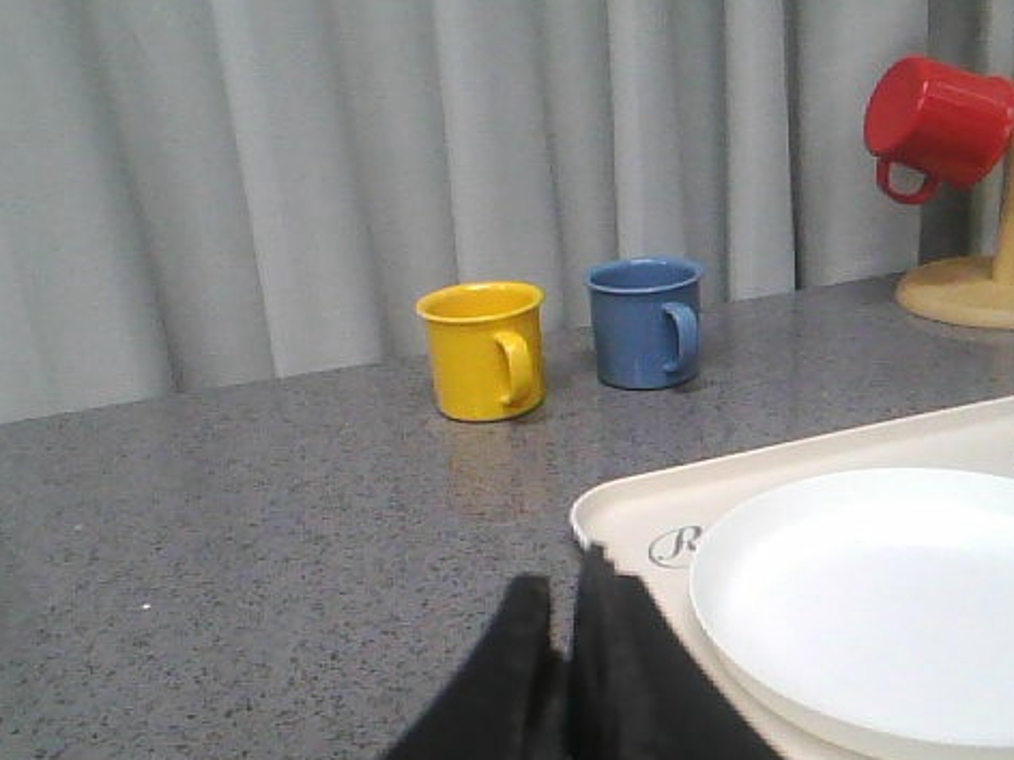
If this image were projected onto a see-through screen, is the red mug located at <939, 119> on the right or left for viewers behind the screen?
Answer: left
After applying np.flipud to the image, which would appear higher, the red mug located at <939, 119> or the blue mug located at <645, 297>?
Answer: the blue mug
